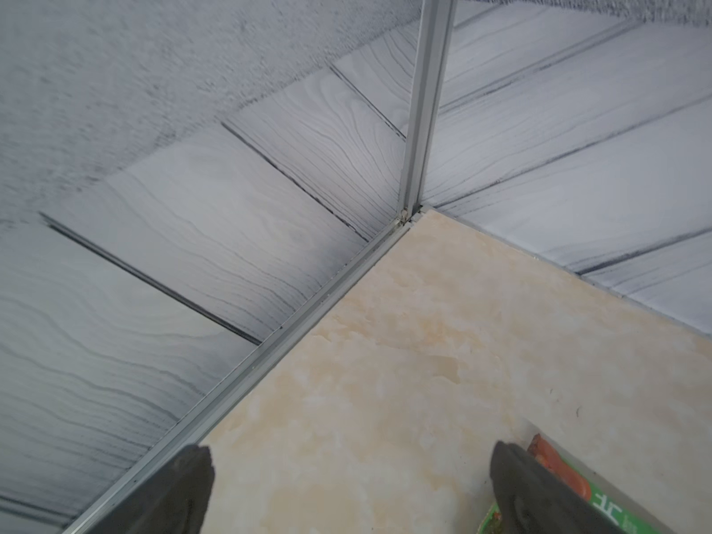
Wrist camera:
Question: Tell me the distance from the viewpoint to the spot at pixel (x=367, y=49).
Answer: ~37.8 cm.

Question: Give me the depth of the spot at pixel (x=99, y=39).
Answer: ~18.2 cm.

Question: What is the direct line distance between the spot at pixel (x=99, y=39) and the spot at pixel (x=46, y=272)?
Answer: ~14.9 cm.

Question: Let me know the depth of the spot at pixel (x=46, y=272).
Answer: ~19.8 cm.

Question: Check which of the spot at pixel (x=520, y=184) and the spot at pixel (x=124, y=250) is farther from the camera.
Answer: The spot at pixel (x=520, y=184).

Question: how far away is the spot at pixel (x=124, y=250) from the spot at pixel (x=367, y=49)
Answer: ~34.3 cm.

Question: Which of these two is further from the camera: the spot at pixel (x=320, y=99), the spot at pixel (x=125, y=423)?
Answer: The spot at pixel (x=320, y=99).

